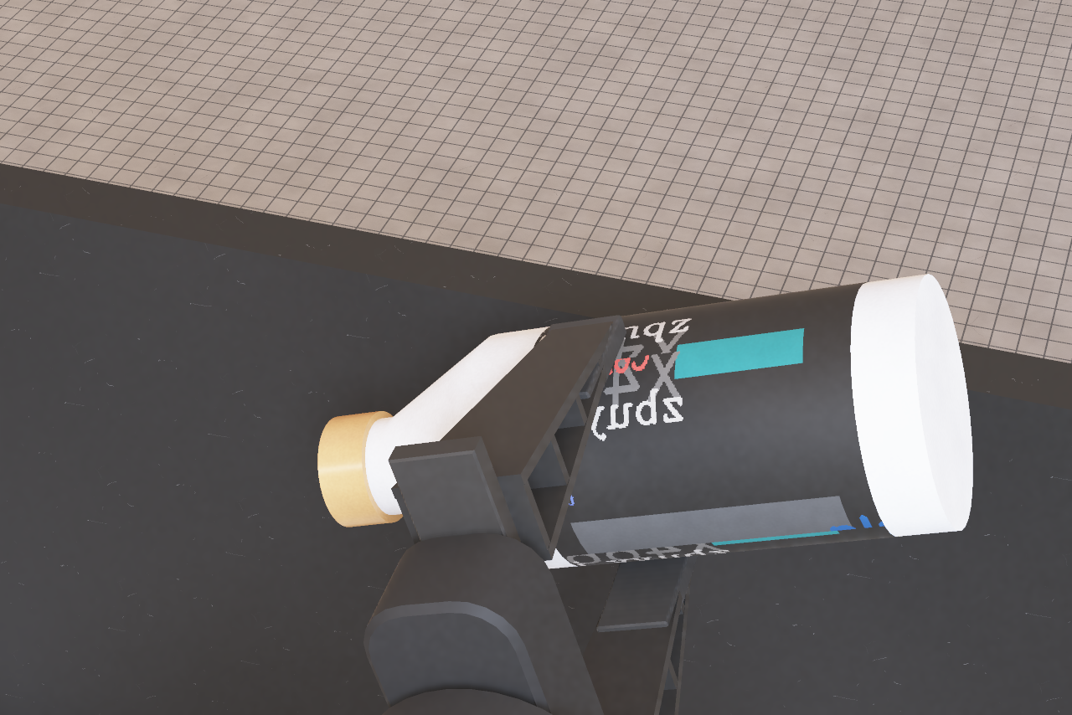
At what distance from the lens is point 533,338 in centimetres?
52.4

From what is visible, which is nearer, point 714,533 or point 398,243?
point 714,533

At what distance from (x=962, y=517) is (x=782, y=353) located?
62 mm

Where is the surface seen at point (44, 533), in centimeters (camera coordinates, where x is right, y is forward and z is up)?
(-17.0, 71.9, -6.1)

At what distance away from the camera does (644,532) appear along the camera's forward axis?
0.505m

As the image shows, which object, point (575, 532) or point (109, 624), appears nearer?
point (575, 532)

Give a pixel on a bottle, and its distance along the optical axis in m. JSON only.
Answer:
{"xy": [727, 428], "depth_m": 0.487}

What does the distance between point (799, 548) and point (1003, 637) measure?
6.4cm

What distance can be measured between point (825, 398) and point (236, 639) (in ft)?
1.011

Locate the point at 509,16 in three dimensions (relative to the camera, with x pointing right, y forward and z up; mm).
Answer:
(-37, 2935, 483)

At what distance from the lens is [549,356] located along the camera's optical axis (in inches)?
19.34

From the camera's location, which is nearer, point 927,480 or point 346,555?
point 927,480

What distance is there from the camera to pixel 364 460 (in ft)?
1.778

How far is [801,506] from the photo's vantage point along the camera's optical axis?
48.8 centimetres

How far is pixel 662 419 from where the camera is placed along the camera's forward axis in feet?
1.616

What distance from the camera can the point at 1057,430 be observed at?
21.76 inches

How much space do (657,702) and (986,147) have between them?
2253 millimetres

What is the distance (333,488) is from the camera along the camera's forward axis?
1.784 ft
